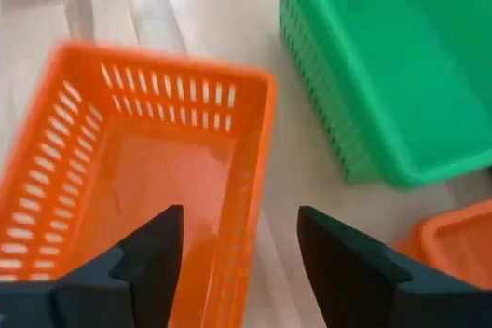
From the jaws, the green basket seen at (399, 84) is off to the right as seen in the photo.
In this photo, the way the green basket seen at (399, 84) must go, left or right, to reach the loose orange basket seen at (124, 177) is left.
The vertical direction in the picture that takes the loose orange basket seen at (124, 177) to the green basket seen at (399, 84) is up.
